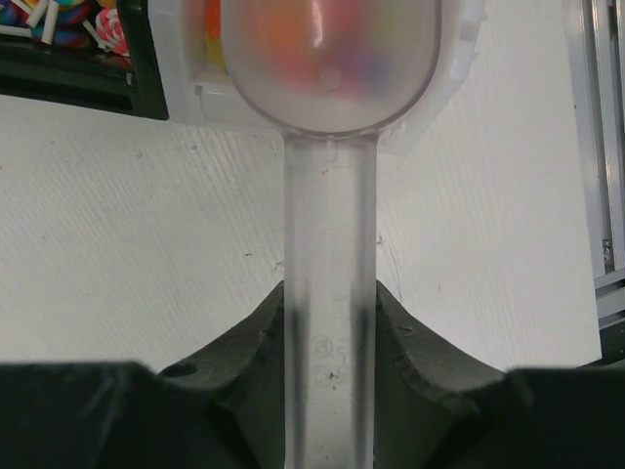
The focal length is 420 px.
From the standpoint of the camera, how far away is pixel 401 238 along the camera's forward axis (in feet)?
0.881

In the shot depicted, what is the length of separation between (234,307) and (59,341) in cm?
11.2

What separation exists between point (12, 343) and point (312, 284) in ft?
0.816

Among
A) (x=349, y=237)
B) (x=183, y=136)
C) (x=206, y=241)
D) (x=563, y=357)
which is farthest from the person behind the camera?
(x=563, y=357)

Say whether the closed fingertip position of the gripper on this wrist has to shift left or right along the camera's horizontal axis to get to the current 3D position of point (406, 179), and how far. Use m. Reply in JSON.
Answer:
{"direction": "right", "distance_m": 0.051}

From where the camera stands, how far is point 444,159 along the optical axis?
0.254 m

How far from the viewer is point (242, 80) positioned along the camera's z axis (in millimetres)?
106

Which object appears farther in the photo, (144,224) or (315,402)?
(144,224)

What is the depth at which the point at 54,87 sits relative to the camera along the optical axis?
188mm

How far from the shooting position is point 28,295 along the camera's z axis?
0.855 ft

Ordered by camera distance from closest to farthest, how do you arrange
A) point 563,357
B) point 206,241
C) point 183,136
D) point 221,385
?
1. point 221,385
2. point 183,136
3. point 206,241
4. point 563,357

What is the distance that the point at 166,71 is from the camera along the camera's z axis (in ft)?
0.555

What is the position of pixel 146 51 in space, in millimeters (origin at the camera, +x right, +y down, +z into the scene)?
(-62, -69, 161)

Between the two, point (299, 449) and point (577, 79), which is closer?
point (299, 449)

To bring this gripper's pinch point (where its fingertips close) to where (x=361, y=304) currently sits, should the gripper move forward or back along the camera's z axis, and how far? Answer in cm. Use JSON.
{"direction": "back", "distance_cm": 3.3}

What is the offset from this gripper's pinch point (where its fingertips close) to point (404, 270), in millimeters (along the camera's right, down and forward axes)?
(54, 4, 127)

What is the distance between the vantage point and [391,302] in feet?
0.386

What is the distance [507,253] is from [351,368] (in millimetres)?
204

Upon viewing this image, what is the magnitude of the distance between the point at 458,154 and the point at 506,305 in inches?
4.58

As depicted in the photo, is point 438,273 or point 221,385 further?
point 438,273

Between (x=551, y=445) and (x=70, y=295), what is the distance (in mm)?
286

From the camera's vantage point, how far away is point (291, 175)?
0.113 m

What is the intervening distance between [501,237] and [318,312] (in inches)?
7.95

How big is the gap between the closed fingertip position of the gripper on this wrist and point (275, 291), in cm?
2.7

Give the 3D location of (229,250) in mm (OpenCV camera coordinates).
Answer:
(-50, 10, 262)

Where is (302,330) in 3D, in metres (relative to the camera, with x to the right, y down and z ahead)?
(-0.003, 0.027, 0.117)

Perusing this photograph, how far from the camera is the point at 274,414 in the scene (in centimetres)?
8.8
